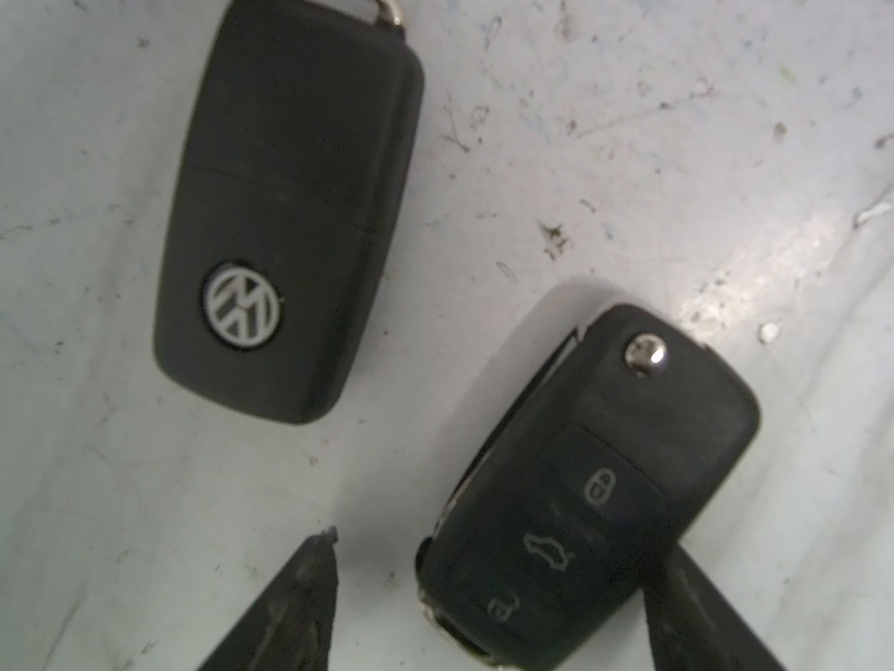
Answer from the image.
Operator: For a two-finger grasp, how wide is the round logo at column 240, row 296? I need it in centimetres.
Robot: approx. 1.3cm
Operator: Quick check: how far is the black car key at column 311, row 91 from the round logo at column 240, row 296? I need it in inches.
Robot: approx. 1.2in
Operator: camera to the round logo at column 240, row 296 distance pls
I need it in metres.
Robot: approx. 0.074m
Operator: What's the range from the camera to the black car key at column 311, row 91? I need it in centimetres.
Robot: approx. 7.0cm
